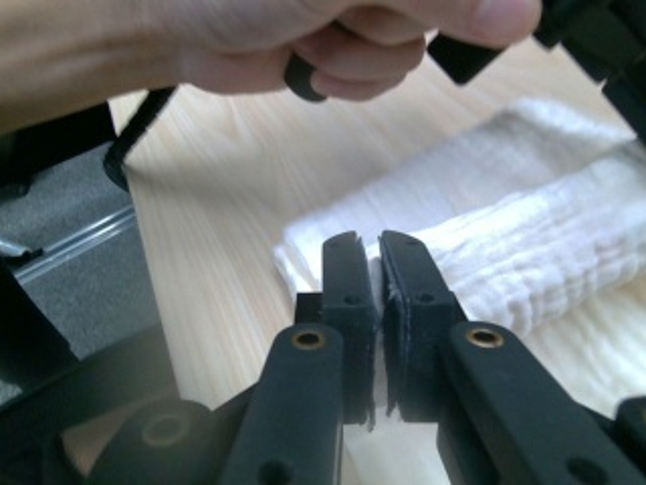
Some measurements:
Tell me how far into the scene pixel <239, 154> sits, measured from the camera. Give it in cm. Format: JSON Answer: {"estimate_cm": 26.3}
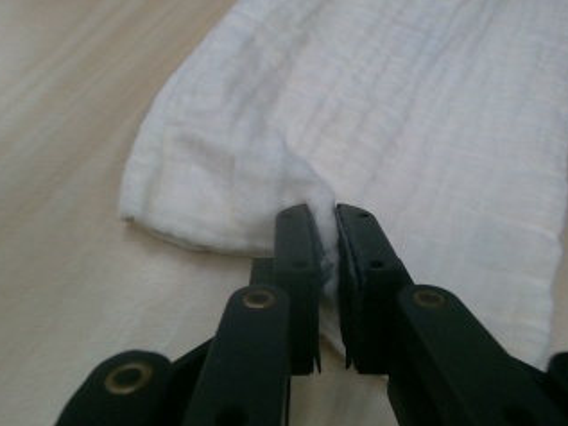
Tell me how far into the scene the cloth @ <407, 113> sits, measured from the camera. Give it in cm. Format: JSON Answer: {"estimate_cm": 13.9}
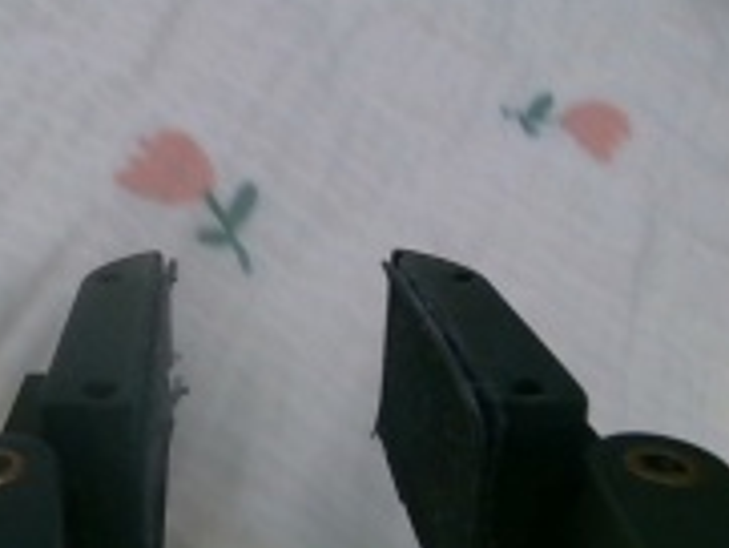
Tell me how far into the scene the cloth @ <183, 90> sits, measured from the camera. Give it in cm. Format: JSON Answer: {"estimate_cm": 15.8}
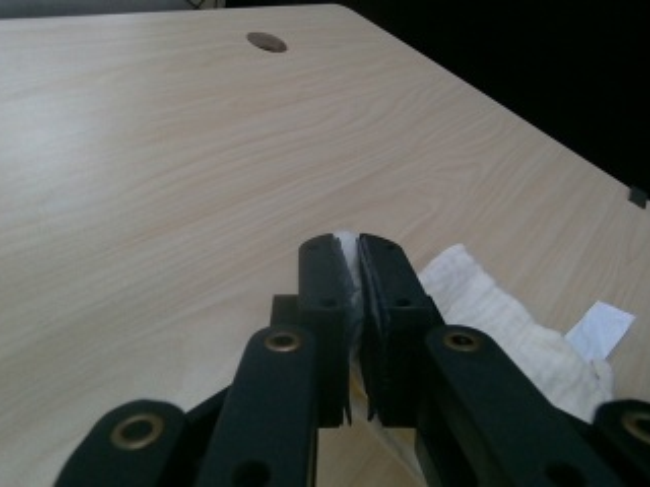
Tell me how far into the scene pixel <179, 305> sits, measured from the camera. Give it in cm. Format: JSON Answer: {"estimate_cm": 23.9}
